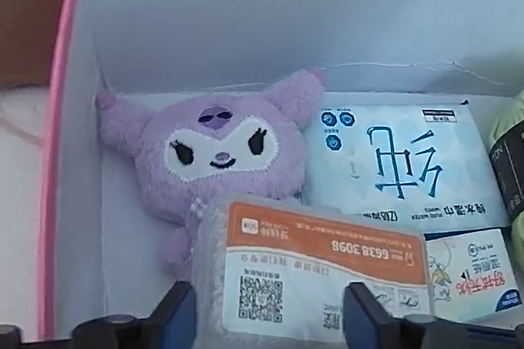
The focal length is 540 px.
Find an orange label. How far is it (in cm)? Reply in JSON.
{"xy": [370, 252], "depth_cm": 17.8}
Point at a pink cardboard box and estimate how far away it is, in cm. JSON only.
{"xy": [164, 12], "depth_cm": 22.7}
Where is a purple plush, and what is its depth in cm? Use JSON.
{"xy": [196, 150], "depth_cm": 23.1}
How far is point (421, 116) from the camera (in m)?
0.28
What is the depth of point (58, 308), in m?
0.13
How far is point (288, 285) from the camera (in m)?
0.16
